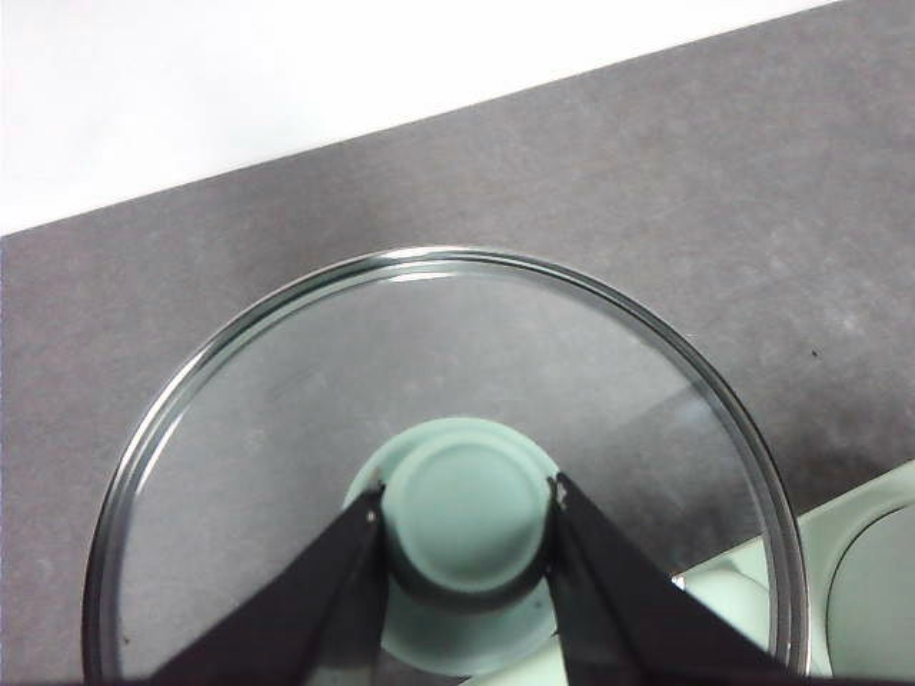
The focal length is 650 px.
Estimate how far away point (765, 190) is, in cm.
50.5
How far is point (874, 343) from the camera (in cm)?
45.2
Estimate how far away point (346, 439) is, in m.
0.399
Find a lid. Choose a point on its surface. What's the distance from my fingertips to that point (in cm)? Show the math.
Where the fingertips would meet: at (473, 499), depth: about 12.3 cm
Lid: at (319, 396), depth: about 39.7 cm
Ahead = object depth - fingertip depth = 39.7 - 12.3 = 27.4 cm
Right of the fingertips: about -9.2 cm
Down from the fingertips: about 0.3 cm
Distance = sqrt(ahead^2 + right^2 + down^2) = sqrt(27.4^2 + (-9.2)^2 + 0.3^2) = 28.9 cm
